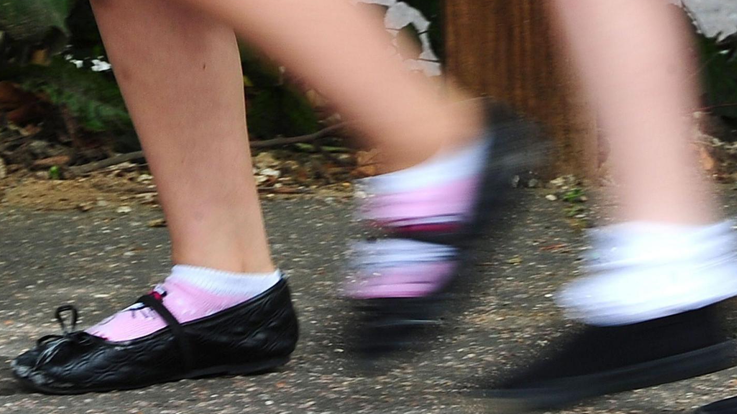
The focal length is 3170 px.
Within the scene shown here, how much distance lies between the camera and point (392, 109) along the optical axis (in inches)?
146

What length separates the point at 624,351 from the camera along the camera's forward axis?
12.0 feet

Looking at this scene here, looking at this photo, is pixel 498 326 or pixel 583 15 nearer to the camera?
pixel 583 15

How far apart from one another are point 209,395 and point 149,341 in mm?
124

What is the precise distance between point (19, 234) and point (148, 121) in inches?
91.5

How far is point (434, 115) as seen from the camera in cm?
371

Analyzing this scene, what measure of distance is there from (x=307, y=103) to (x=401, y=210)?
434 cm

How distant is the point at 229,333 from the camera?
4.42 metres

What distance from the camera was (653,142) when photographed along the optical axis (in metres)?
3.72

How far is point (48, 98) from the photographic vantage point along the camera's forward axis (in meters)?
7.73

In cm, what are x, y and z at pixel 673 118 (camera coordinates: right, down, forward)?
(36, -11, 374)

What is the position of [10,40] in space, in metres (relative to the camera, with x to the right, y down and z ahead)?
(-0.88, -0.41, 7.77)

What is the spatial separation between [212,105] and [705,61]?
3.50 m

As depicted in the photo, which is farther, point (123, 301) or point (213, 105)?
point (123, 301)

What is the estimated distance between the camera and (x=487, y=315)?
5.14 meters

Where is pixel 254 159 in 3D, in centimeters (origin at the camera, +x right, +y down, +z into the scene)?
(-28, -12, 791)

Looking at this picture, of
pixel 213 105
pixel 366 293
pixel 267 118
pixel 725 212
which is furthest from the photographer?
pixel 267 118

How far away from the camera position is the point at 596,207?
6.66 metres

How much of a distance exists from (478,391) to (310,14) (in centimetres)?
76

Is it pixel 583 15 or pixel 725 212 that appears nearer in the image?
pixel 583 15

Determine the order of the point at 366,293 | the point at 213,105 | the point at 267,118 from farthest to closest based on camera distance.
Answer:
the point at 267,118
the point at 213,105
the point at 366,293

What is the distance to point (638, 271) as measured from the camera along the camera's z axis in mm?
3681

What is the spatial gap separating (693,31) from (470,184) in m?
3.95
